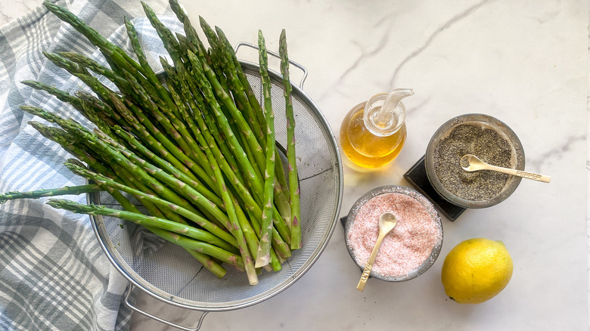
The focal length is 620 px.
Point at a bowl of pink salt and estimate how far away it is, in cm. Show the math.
Position in the image: (400, 239)
Edges: (352, 206), (436, 259)
Apparent size = sqrt((436 - 352)^2 + (259 - 206)^2) = 99 px
Physical size: about 9.6 cm
Distance from the camera = focal length * physical size / apparent size = 620 * 9.6 / 99 = 60.1 cm
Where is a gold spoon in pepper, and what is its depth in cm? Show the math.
Position in the image: (486, 166)
Edges: (461, 160), (550, 180)
Apparent size = sqrt((550 - 461)^2 + (180 - 160)^2) = 91 px
Physical size: about 8.9 cm
Distance from the camera = focal length * physical size / apparent size = 620 * 8.9 / 91 = 60.6 cm
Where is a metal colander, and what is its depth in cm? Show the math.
Position in the image: (235, 288)
Edges: (135, 308), (337, 150)
Apparent size = sqrt((337 - 135)^2 + (308 - 150)^2) = 256 px
Physical size: about 25.6 cm
Distance from the camera = focal length * physical size / apparent size = 620 * 25.6 / 256 = 62.0 cm
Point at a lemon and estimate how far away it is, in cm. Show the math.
Position in the image: (476, 270)
Edges: (445, 289), (507, 251)
Apparent size = sqrt((507 - 445)^2 + (289 - 251)^2) = 73 px
Physical size: about 7.1 cm
Distance from the camera = focal length * physical size / apparent size = 620 * 7.1 / 73 = 60.3 cm
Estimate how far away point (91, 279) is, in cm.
65.3
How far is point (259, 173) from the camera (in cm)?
60.2
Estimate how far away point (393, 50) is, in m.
0.676
